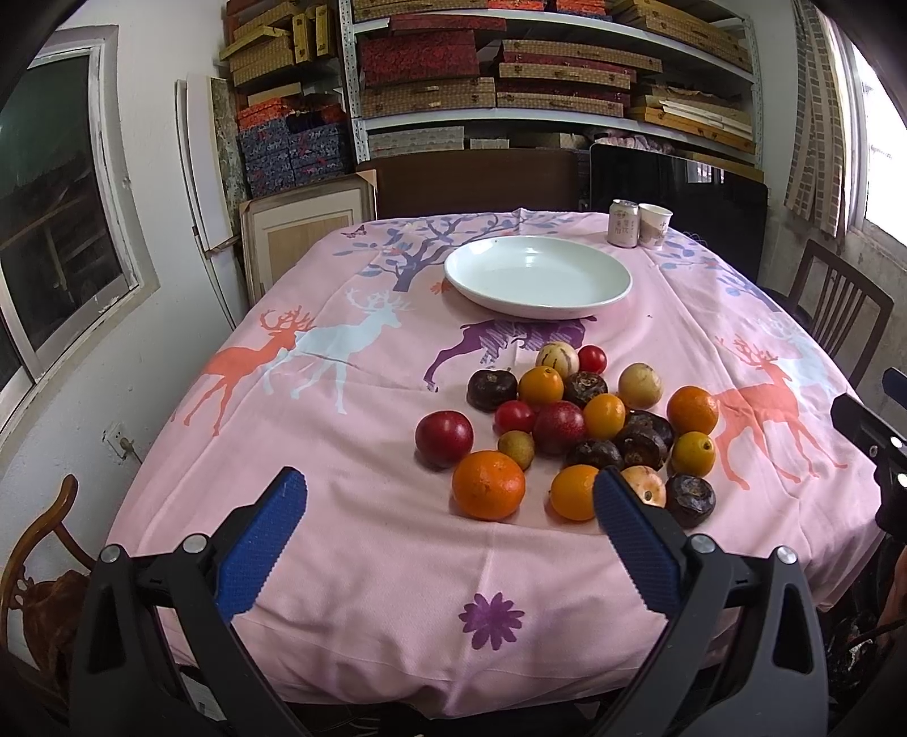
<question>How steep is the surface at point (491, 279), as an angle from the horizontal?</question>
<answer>6 deg</answer>
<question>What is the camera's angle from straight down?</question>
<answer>53 deg</answer>
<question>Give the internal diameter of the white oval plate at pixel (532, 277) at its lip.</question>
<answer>24 centimeters</answer>
